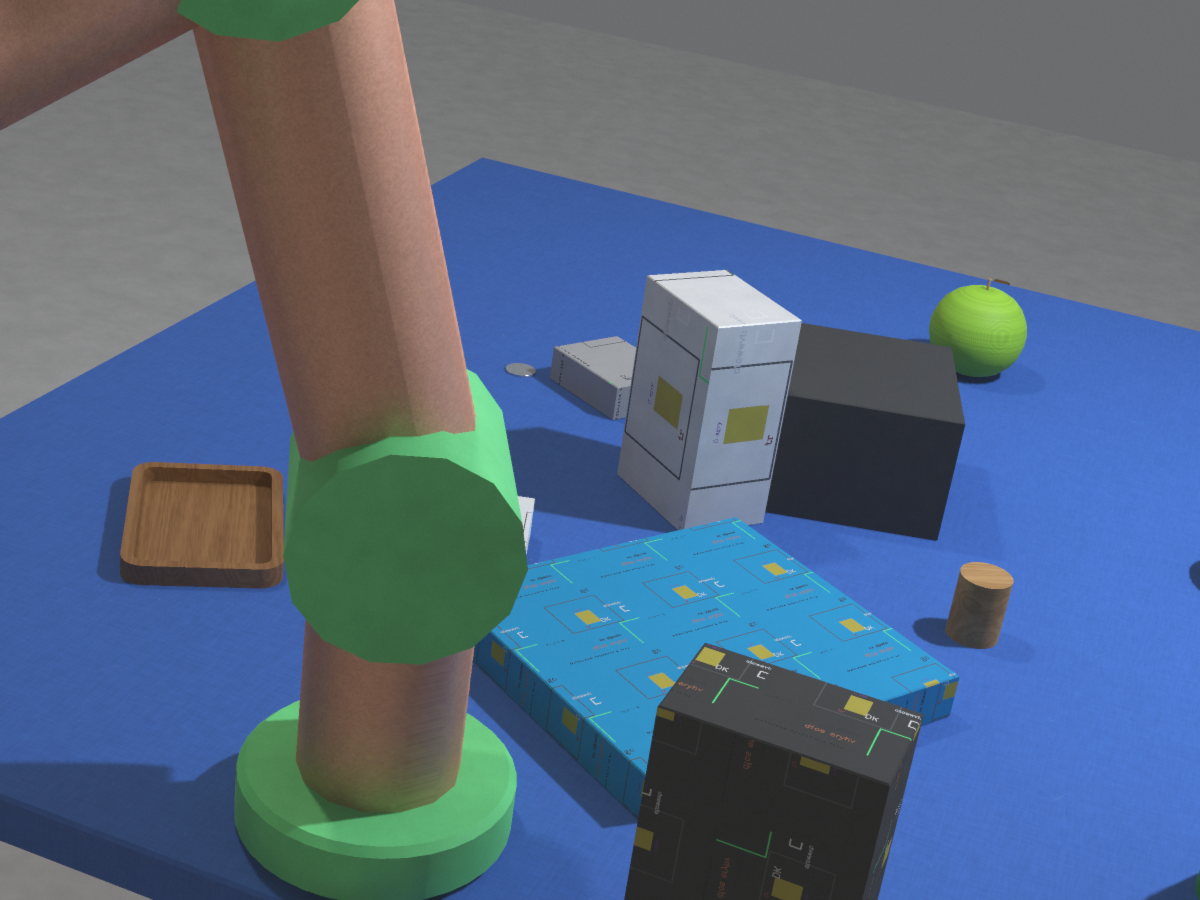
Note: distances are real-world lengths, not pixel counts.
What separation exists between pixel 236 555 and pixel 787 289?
0.75m

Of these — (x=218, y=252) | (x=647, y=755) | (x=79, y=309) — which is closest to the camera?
(x=647, y=755)

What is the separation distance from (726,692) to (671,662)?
0.874 feet

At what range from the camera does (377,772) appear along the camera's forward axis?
2.828 feet

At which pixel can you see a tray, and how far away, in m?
(203, 526), 1.165 m

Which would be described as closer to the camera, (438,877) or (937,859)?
(438,877)

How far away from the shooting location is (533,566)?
1.12m

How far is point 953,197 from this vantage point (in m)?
4.64

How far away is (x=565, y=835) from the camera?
3.056ft

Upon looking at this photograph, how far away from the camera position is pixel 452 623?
0.81 meters

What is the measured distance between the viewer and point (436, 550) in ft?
2.60

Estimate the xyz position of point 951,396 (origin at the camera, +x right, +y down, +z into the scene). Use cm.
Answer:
(25.3, -3.8, 128.9)

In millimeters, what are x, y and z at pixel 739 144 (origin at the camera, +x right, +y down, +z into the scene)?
(375, -822, 4827)

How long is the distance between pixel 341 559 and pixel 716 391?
0.47 m

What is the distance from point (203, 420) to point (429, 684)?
1.718 feet

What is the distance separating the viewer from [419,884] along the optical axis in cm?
86.1

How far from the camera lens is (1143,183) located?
16.435 ft

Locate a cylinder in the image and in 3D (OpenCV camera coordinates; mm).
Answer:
(979, 605), at (242, 99, 1146)
